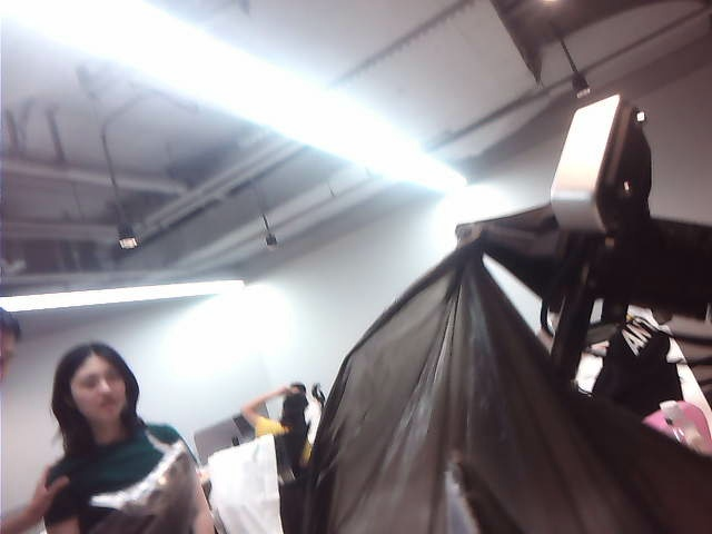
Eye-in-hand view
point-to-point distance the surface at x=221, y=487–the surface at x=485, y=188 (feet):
11
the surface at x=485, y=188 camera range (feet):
15
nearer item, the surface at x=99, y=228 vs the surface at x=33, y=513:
surface at x=33, y=513
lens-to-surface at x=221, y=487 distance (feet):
6
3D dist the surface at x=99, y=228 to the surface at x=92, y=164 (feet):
3
